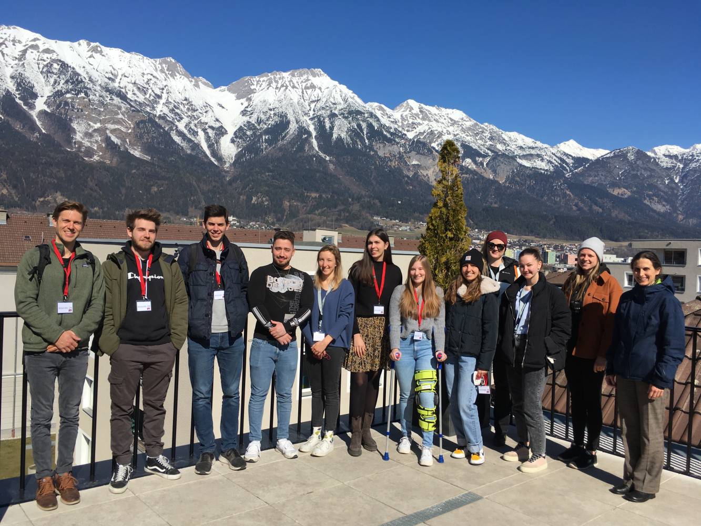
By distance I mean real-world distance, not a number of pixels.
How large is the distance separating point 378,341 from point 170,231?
54.4 metres

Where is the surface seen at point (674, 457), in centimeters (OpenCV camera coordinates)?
(306, 183, 503)

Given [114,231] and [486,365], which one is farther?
[114,231]

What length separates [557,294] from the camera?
4.38 m

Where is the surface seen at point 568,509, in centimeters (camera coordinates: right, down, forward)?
(154, 174, 377)

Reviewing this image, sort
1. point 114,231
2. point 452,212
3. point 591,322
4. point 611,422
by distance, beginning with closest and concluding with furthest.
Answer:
point 591,322 → point 611,422 → point 452,212 → point 114,231

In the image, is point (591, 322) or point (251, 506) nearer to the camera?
point (251, 506)

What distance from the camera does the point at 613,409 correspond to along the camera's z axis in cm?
566

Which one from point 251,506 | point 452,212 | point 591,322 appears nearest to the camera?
point 251,506

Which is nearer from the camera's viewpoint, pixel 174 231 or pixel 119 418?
pixel 119 418

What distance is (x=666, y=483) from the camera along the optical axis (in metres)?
4.26

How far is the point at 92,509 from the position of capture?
3461 mm

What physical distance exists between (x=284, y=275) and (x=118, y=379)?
150 centimetres

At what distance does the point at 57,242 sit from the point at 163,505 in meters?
1.90

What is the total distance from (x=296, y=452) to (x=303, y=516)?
110 cm

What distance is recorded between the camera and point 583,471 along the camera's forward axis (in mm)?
4531

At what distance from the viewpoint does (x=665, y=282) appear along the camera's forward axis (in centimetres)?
393

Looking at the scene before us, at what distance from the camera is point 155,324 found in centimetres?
382

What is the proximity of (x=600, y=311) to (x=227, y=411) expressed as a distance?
10.4 ft

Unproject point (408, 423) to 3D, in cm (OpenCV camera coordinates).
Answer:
(53, 145, 482)

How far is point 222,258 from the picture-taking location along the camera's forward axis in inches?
167

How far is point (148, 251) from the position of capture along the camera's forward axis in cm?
391

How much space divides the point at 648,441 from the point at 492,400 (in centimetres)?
258
